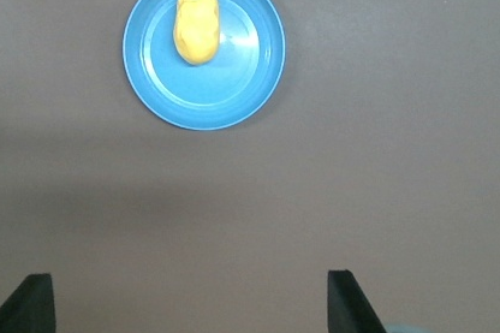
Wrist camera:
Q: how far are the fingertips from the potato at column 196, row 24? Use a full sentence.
Measured at the fingertips, my distance to the potato at column 196, row 24 is 15.7 inches.
